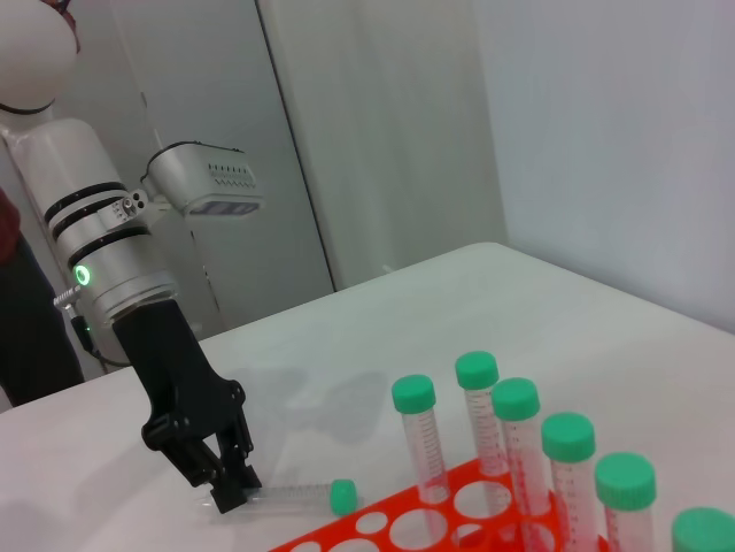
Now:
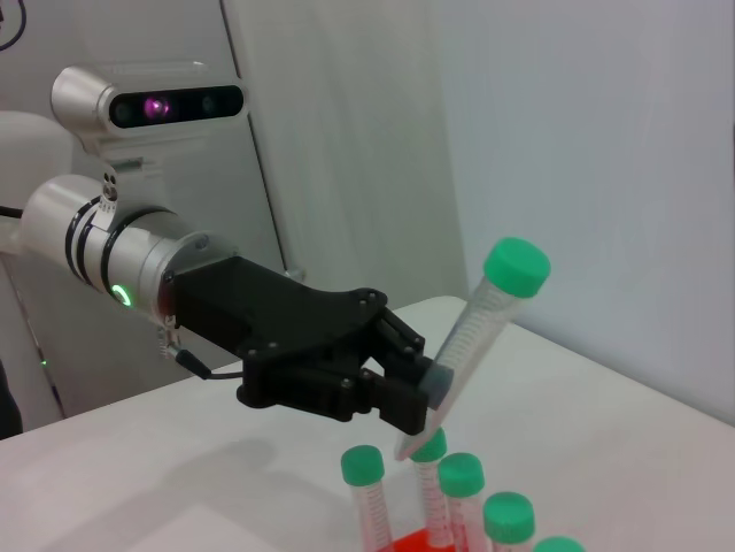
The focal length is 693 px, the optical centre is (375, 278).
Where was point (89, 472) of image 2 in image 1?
[138, 420]
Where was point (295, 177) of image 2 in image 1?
[325, 134]
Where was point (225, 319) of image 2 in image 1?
moved
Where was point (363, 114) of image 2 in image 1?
[392, 63]
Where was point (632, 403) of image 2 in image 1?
[683, 338]
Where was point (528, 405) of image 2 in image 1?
[574, 344]
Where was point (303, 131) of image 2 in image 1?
[331, 86]
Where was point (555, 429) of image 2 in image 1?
[603, 366]
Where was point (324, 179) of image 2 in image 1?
[354, 135]
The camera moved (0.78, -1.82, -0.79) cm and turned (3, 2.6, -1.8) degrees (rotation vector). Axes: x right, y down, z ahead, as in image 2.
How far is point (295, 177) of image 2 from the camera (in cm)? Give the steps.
Same point in image 1: (325, 134)
Lens distortion: small
Corrected for the turn = (325, 134) rotated by (-3, -2.6, 1.8) degrees = (298, 169)
Parallax in y = 169 - 177 = -8 px, too small to triangulate
Estimated depth: about 165.9 cm
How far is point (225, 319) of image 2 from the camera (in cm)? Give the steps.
Same point in image 1: it moved, so can't triangulate
Estimated depth: about 33.8 cm
